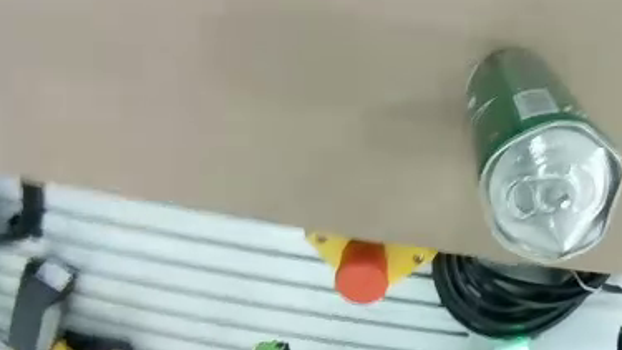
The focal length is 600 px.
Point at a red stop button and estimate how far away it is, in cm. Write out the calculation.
Position in the image: (360, 272)
Opposite edges: (362, 241), (362, 302)
Apparent size = 302 - 241 = 61 px
True size ≈ 3.9 cm
Depth = focal length * true size / apparent size = 600 * 3.9 / 61 = 38.4 cm
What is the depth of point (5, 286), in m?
0.517
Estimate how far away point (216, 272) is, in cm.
49.5
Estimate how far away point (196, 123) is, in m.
0.345
